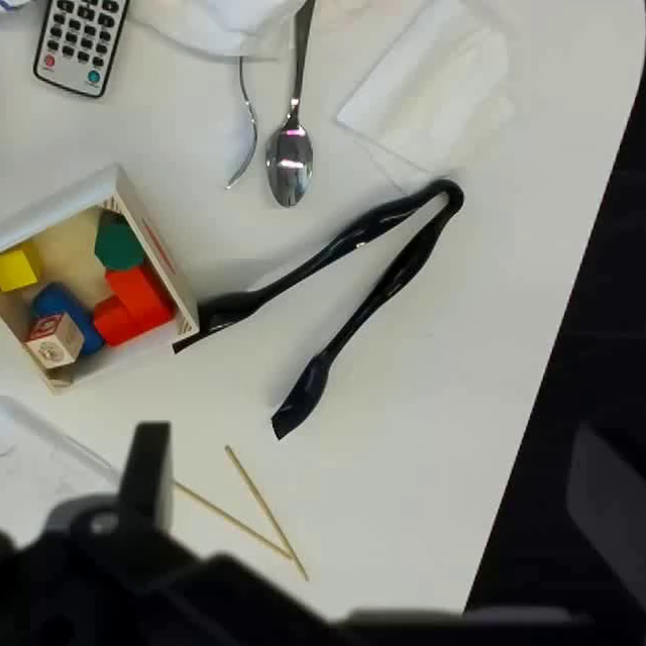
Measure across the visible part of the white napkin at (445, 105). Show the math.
True span ≈ 10.5 cm
Endpoints: (389, 49), (481, 140)
Span in the image = √((481 − 389)² + (140 − 49)²) = 129 px
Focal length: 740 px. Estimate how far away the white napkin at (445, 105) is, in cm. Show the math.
Distance = focal length × true span ÷ span in the image = 740 × 10.5 ÷ 129 = 60.2 cm
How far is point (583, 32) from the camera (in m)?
0.554
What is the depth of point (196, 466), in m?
0.739
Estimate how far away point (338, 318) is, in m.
0.662
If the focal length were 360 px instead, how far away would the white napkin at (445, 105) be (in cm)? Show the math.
Distance = focal length × true span ÷ span in the image = 360 × 10.5 ÷ 129 = 29.3 cm
